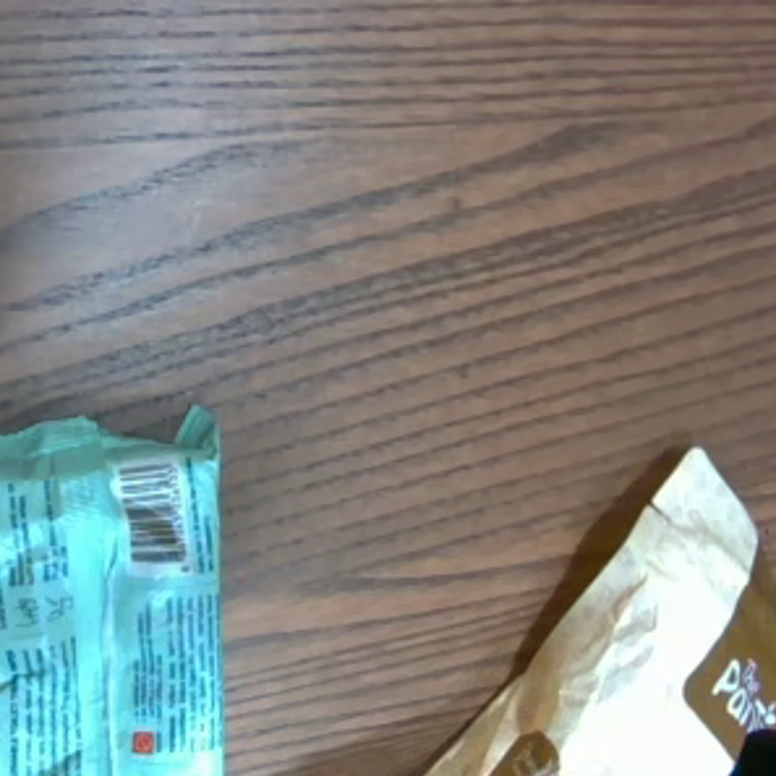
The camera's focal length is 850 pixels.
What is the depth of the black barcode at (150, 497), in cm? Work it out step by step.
True span: about 2.4 cm
Opposite edges: (147, 462), (157, 563)
Span in the image = sqrt((157 - 147)^2 + (563 - 462)^2) = 101 px
Distance from the camera = focal length * true span / span in the image = 850 * 2.4 / 101 = 20.2 cm
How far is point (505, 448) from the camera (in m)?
0.253
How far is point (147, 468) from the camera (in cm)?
20.1
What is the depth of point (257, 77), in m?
0.206
